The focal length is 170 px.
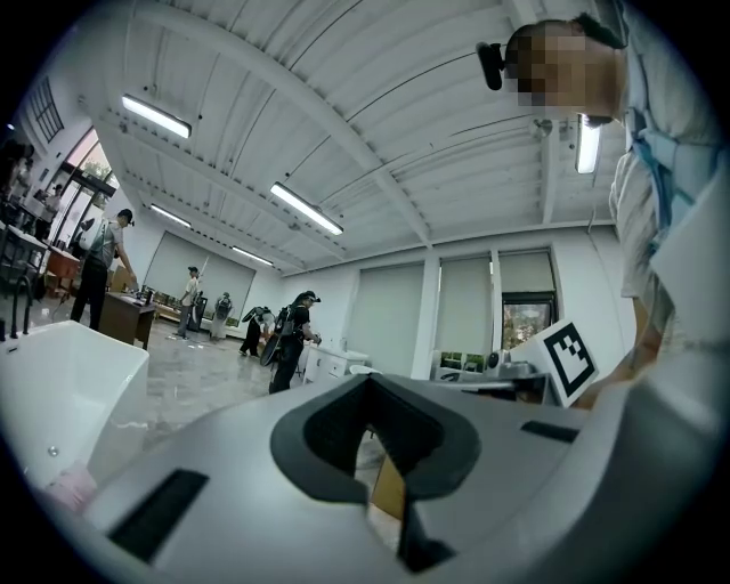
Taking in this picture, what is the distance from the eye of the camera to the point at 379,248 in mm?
3281

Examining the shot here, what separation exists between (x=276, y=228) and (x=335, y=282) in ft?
5.93

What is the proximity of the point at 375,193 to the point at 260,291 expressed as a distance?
4.46 meters

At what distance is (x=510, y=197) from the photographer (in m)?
1.59

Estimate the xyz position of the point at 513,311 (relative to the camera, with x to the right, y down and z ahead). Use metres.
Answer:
(1.956, 0.267, 1.861)

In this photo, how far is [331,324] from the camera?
3.69 meters

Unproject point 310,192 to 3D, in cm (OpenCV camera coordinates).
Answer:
(-80.6, -146.3, 225.5)

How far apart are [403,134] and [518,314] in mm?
2504

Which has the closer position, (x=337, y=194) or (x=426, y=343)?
(x=337, y=194)

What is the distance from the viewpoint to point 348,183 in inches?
79.28

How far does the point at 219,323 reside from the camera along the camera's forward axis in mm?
3926

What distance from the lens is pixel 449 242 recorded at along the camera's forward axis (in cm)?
258.0

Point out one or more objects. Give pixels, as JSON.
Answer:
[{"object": "tub", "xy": [57, 389]}]

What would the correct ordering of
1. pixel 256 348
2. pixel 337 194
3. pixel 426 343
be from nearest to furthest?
1. pixel 337 194
2. pixel 426 343
3. pixel 256 348

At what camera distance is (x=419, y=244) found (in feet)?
9.09

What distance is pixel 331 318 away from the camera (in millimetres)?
3737

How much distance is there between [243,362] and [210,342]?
1.45m

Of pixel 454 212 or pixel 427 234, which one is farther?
pixel 427 234
